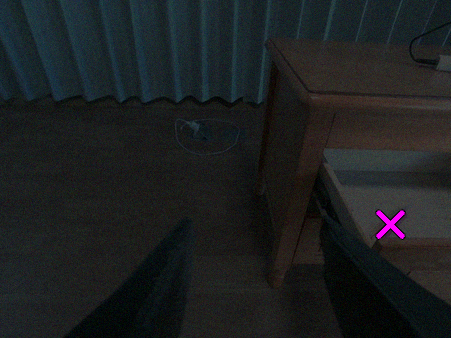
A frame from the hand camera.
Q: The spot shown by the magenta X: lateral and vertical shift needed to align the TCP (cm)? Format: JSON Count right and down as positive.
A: {"right_cm": 25.8, "down_cm": 23.1}
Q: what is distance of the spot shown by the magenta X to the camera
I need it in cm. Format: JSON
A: {"value_cm": 45.1}
